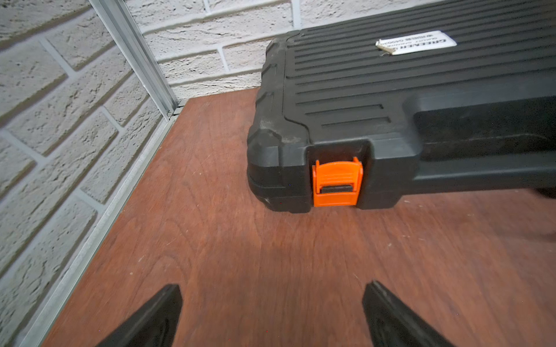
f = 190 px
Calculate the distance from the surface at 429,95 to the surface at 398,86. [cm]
2.2 cm.

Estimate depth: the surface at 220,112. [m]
0.332 m.

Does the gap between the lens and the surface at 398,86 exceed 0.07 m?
Yes.

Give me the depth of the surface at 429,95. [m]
0.143 m.

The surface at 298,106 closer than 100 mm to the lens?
No.

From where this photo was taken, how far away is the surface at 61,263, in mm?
237 mm.

